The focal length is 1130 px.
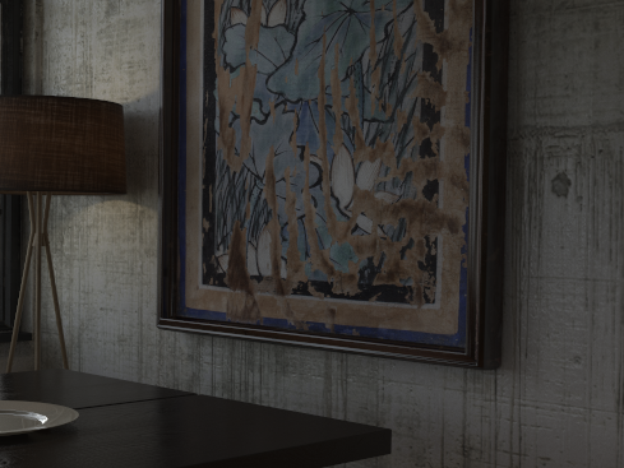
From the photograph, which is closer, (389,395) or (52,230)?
(389,395)

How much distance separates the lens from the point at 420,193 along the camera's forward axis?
385cm

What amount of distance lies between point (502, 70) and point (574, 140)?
329 mm

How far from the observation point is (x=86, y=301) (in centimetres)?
528

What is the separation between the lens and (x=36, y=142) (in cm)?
447

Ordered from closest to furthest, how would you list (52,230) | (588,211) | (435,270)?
(588,211) < (435,270) < (52,230)

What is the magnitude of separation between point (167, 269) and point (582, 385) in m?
1.90

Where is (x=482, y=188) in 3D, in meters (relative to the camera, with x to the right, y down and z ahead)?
(0.54, -0.14, 3.60)

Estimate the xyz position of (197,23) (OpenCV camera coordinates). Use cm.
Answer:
(-47, -86, 465)

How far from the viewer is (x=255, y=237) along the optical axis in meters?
4.40

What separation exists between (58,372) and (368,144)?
1.39m

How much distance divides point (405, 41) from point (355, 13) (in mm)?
259

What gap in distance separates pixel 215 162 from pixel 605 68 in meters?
1.70

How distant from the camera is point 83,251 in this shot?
530cm

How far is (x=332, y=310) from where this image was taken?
4.13 meters

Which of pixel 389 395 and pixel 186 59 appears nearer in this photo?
pixel 389 395

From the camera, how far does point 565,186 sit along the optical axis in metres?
3.54

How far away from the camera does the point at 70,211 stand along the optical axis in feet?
17.6

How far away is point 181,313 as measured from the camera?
471 centimetres

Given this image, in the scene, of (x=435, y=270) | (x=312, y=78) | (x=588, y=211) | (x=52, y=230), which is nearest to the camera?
(x=588, y=211)

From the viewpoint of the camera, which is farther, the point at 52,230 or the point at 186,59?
the point at 52,230

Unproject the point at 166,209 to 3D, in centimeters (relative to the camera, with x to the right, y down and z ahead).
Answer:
(-61, -10, 470)

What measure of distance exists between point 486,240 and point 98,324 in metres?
2.26
